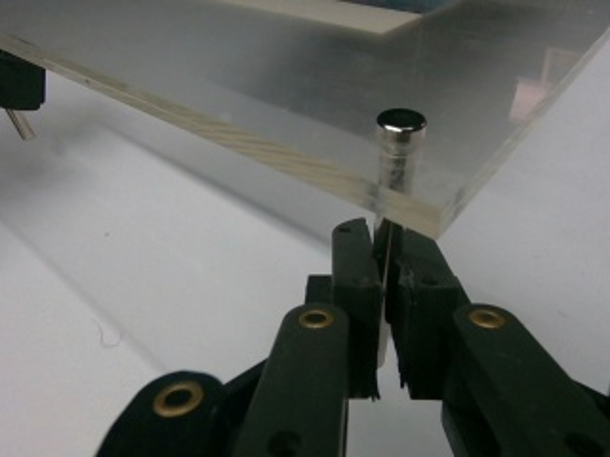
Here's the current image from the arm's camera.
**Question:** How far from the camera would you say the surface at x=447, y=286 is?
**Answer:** Roughly 0.071 m.

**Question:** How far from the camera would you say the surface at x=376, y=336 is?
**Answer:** Roughly 0.075 m.

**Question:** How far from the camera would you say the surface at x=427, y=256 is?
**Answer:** Roughly 0.082 m.

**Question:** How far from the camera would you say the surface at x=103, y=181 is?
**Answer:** Roughly 0.216 m.

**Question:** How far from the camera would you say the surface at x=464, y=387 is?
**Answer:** Roughly 0.065 m.

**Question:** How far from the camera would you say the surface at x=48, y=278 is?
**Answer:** Roughly 0.183 m.

